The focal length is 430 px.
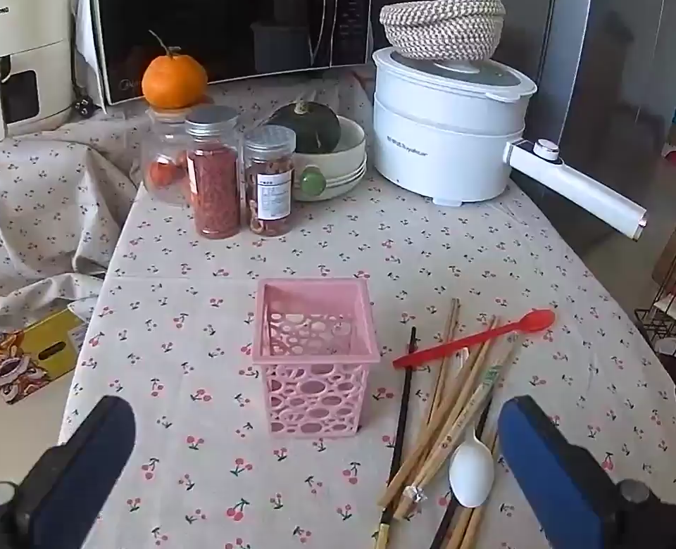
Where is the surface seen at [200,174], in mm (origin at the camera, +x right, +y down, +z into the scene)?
(-146, -108, 439)

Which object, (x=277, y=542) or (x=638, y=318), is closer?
(x=277, y=542)

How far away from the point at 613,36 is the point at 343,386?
2.455 feet

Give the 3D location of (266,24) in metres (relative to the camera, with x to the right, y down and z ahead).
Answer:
(-0.105, -0.385, 0.582)

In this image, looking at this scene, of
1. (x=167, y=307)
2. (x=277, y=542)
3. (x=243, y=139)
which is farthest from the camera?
(x=243, y=139)

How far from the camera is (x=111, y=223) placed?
2.000 feet

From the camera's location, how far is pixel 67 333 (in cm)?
63.9

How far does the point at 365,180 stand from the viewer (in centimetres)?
62.5

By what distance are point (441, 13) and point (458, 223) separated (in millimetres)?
276

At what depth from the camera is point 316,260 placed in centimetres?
47.9

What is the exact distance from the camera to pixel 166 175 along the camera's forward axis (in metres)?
0.524

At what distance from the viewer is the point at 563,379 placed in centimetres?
36.8

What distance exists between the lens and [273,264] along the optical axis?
0.468 metres

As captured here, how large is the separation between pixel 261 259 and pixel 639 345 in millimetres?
442

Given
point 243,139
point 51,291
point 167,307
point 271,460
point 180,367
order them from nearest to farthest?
point 271,460, point 180,367, point 167,307, point 243,139, point 51,291

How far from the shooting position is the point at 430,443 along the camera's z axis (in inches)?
12.20

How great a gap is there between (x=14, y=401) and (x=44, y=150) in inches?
17.82

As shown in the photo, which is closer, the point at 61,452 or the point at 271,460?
the point at 61,452

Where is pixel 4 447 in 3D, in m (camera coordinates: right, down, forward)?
(-0.566, 0.299, 0.533)

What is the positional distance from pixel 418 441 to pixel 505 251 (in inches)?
11.94

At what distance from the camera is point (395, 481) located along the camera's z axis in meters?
0.279

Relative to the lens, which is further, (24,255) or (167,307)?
(24,255)

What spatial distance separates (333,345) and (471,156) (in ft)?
1.128
